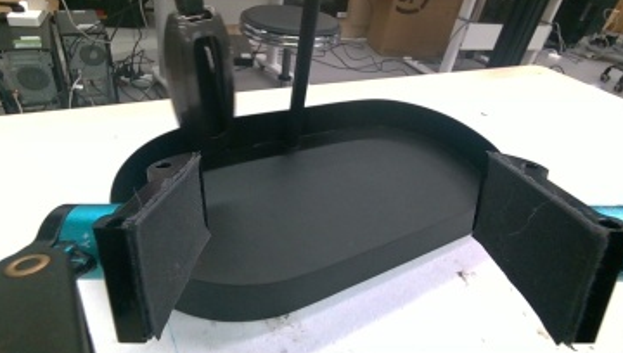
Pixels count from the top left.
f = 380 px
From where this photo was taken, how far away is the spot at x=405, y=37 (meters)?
About 2.564 m.

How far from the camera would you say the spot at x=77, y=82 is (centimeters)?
About 127.8 cm.

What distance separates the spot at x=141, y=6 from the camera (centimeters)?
About 218.3 cm.

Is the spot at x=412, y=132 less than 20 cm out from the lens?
No.

